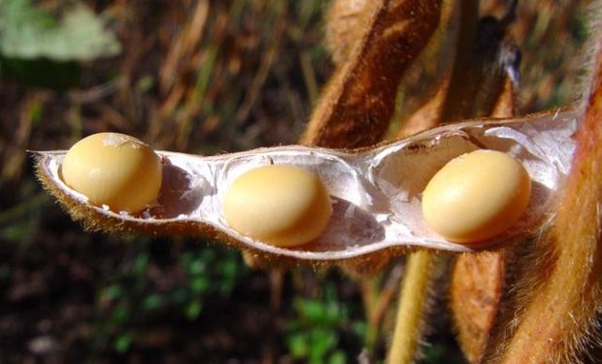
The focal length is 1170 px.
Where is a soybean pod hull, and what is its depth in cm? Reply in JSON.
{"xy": [351, 187], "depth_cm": 9.4}
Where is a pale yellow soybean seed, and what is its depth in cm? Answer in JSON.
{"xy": [278, 205], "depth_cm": 8.5}
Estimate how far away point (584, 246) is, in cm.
8.0
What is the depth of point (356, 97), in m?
0.100
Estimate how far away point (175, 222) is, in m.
0.088
